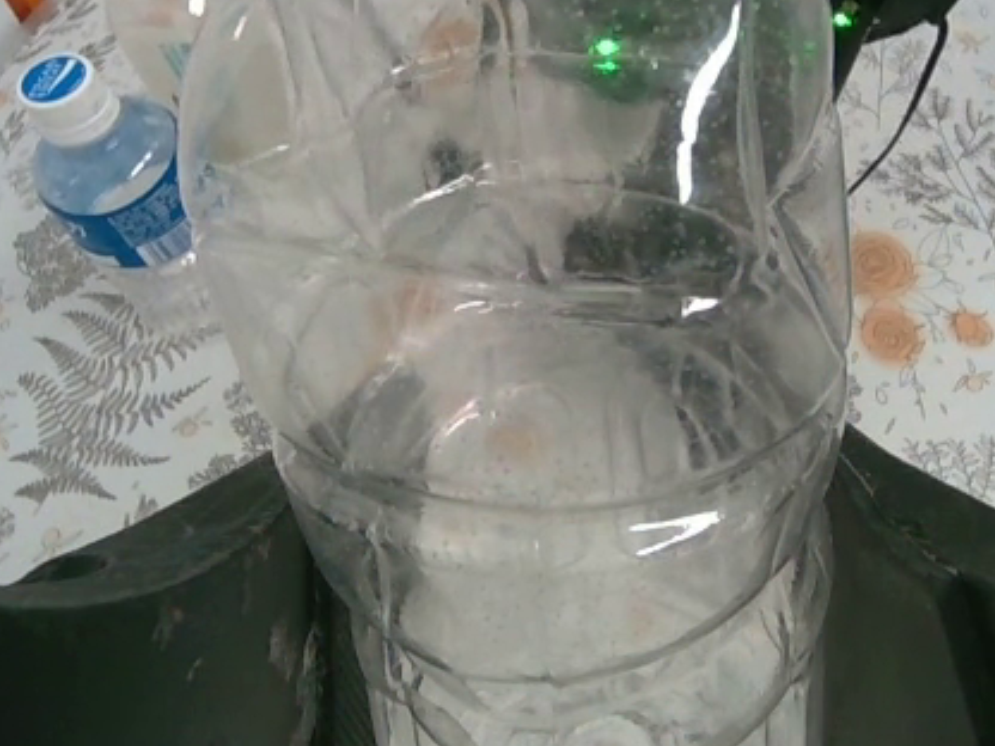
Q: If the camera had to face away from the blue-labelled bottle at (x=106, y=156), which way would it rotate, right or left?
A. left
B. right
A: B
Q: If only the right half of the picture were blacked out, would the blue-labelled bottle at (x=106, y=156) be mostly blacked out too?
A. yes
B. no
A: B
